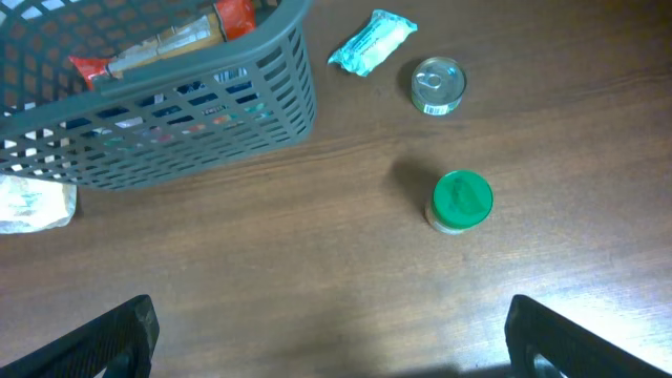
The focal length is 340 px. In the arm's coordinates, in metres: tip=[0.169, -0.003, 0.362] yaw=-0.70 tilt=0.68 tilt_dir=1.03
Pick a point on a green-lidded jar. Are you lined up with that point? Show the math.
Green-lidded jar: pixel (460, 203)
Going straight down, the gripper lands at: (368, 280)
Error right in the image ≈ 0.106 m
Error up in the image ≈ 0.087 m
Image right, in the arm's axes = (cos(yaw), sin(yaw)) = (cos(-0.70), sin(-0.70)) = (0.765, -0.644)
Image up, in the arm's axes = (-sin(yaw), cos(yaw)) = (0.644, 0.765)
Move = error right × image right + error up × image up = 0.106 × (0.765, -0.644) + 0.087 × (0.644, 0.765) = (0.137, -0.002) m
Goal = tip + move = (0.169, -0.003) + (0.137, -0.002) = (0.306, -0.005) m
Distance to move = √(0.137² + (-0.002)²) = 0.137 m
Lined up (within 0.02 m)? 0.137 ≥ 0.02, so no
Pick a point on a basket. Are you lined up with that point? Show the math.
Basket: pixel (213, 106)
Going straight down, the gripper lands at: (368, 280)
Error right in the image ≈ -0.135 m
Error up in the image ≈ 0.158 m
Image right, in the arm's axes = (cos(yaw), sin(yaw)) = (cos(-0.70), sin(-0.70)) = (0.765, -0.644)
Image up, in the arm's axes = (-sin(yaw), cos(yaw)) = (0.644, 0.765)
Move = error right × image right + error up × image up = -0.135 × (0.765, -0.644) + 0.158 × (0.644, 0.765) = (-0.002, 0.208) m
Goal = tip + move = (0.169, -0.003) + (-0.002, 0.208) = (0.167, 0.205) m
Distance to move = √((-0.002)² + 0.208²) = 0.208 m
Lined up (within 0.02 m)? 0.208 ≥ 0.02, so no
